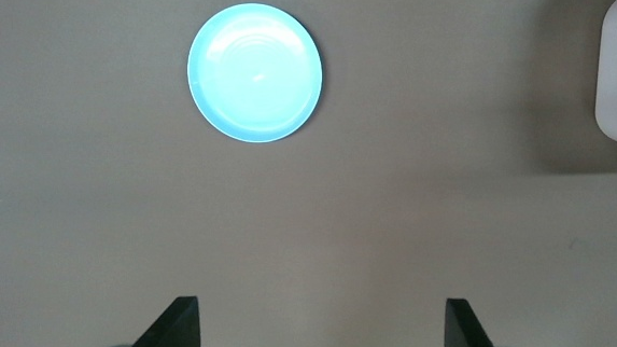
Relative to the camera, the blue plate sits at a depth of fifty-seven centimetres.
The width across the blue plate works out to eighteen centimetres.
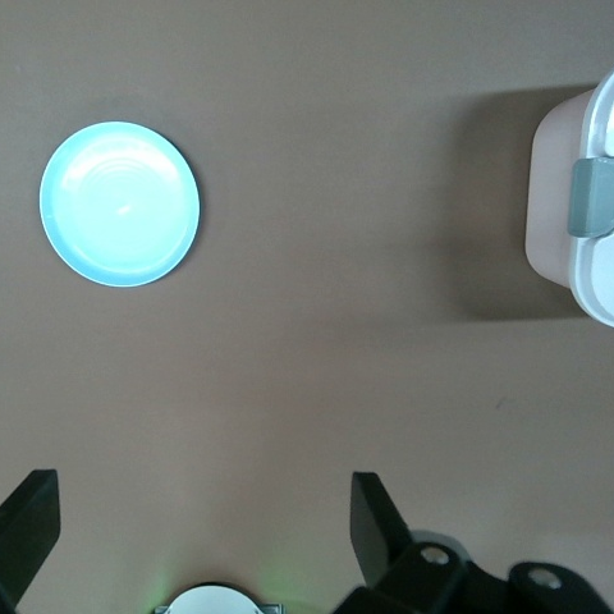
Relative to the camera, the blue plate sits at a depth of fifty-seven centimetres.
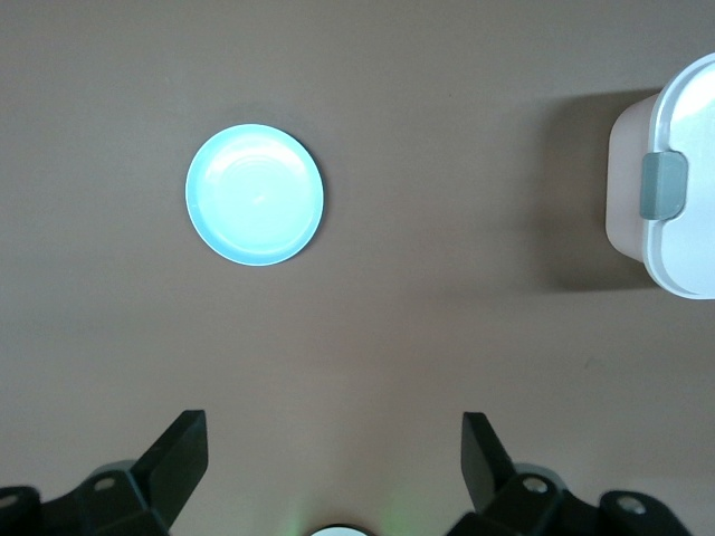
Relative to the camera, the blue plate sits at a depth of fifty-eight centimetres.
